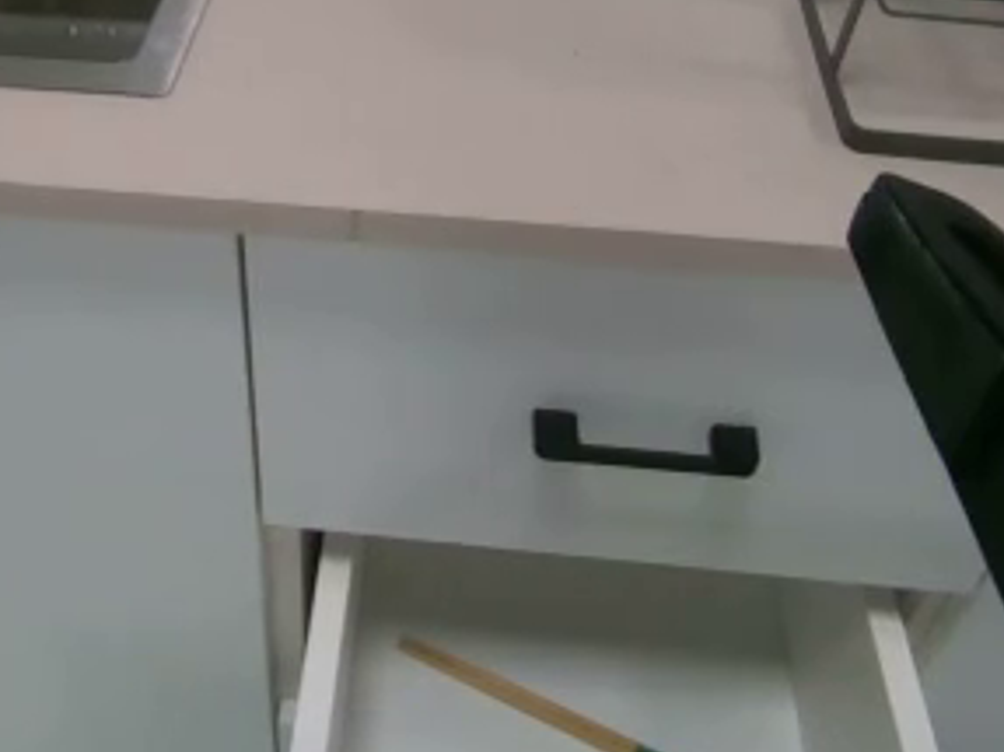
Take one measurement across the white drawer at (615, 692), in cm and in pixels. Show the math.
Physical size ≈ 32.3 cm
Endpoints: (297, 696), (916, 690)
Size in pixels = √((916 - 297)² + (696 - 690)²) = 619 px
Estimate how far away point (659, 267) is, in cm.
44.5
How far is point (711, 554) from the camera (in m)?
0.591
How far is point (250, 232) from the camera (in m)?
0.454
